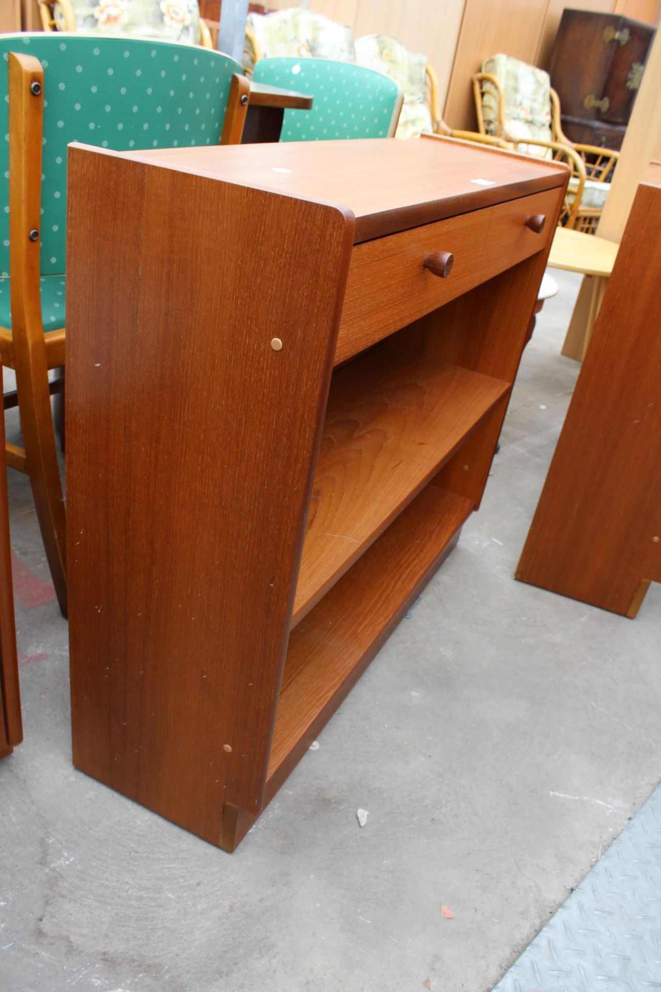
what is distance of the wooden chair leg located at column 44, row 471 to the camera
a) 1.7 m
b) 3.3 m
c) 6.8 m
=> a) 1.7 m
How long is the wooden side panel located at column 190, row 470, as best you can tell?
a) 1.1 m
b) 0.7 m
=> b) 0.7 m
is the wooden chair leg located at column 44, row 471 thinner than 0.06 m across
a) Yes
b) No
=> a) Yes
